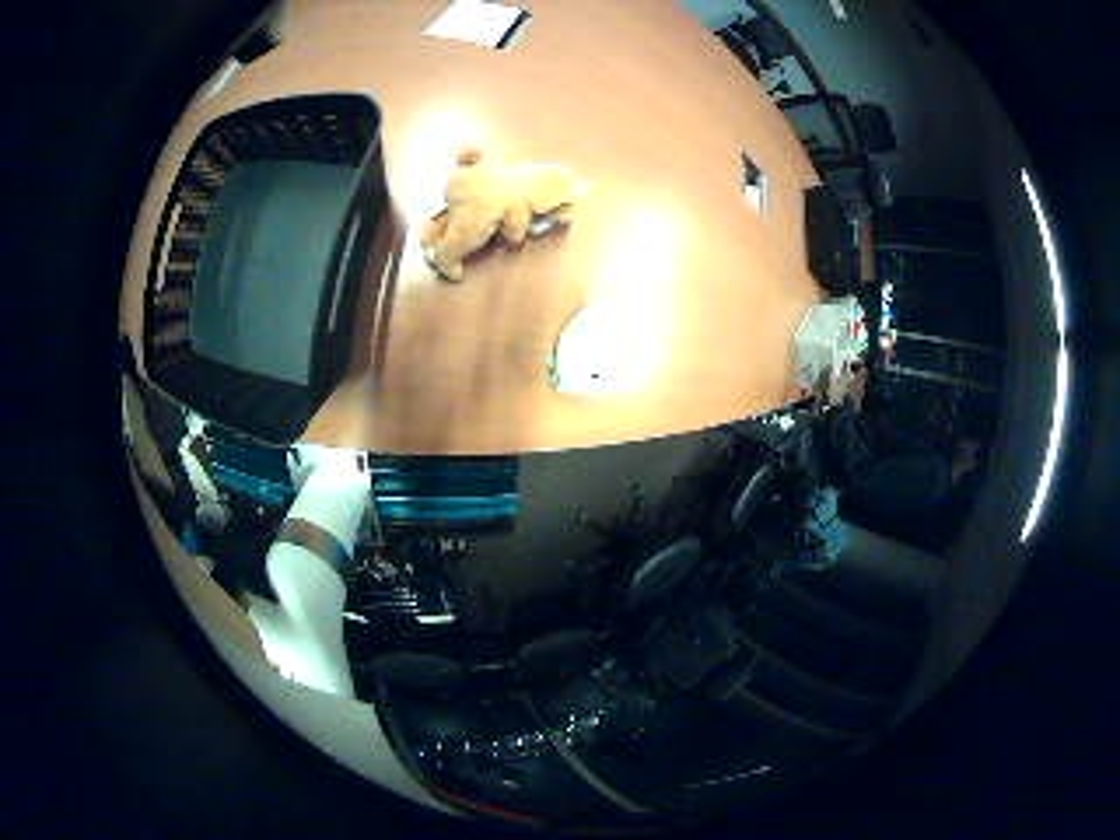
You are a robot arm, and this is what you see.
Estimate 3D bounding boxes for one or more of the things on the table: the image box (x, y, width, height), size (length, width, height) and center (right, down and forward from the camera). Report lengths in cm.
- tan teddy bear: [420, 150, 168, 130], [17.5, 11.3, 8.9], [-8.6, -23.1, 22.2] cm

